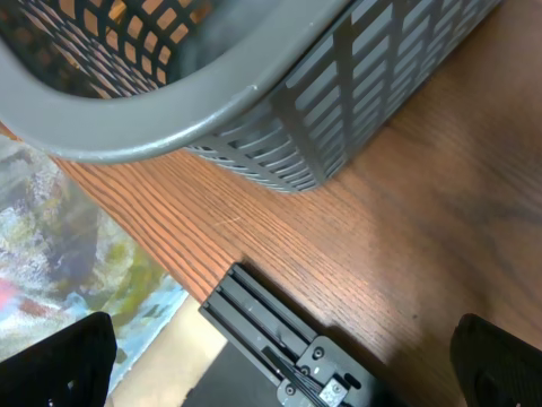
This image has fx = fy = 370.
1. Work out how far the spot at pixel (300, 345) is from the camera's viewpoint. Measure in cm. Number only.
32
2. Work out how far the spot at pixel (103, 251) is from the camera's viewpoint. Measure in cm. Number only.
43
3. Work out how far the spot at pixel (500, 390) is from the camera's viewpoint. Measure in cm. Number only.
8
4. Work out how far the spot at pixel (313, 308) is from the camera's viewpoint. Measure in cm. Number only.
35
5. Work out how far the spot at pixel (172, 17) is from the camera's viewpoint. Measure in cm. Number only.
42
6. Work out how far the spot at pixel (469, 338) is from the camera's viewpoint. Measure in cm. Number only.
9
